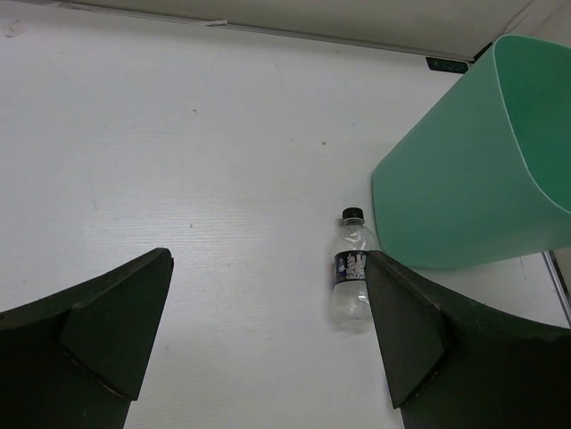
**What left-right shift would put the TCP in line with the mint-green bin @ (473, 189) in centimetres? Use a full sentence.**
Relative to the jaws, the side-to-side position of the mint-green bin @ (473, 189) is 20.1 cm to the right.

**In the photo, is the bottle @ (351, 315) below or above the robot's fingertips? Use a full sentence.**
In the photo, the bottle @ (351, 315) is below the robot's fingertips.

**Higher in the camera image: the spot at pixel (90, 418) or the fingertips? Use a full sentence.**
In the camera image, the fingertips appear higher than the spot at pixel (90, 418).

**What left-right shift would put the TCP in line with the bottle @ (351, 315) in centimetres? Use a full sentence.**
Relative to the jaws, the side-to-side position of the bottle @ (351, 315) is 9.5 cm to the right.

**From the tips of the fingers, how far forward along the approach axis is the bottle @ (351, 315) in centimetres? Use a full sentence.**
Ignoring sideways offset, the bottle @ (351, 315) is ahead of the fingertips along the approach axis by 10.1 cm.

